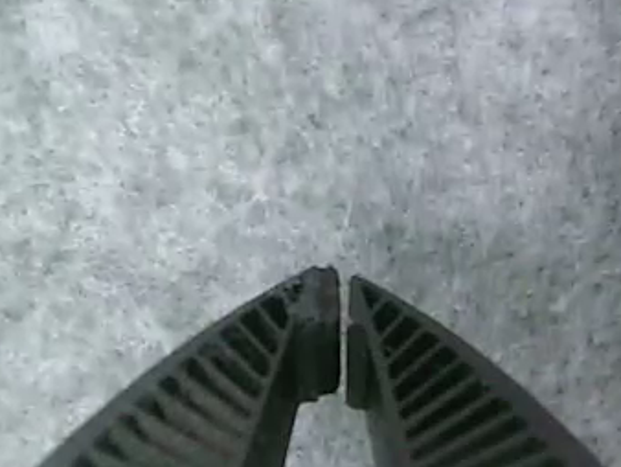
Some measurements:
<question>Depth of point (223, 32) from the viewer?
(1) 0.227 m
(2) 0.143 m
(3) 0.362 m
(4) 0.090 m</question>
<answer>2</answer>
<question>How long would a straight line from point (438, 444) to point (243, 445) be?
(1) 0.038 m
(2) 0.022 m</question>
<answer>2</answer>
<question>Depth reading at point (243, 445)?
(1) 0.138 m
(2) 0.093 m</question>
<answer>2</answer>
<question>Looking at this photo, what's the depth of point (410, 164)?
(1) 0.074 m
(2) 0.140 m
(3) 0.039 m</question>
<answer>2</answer>
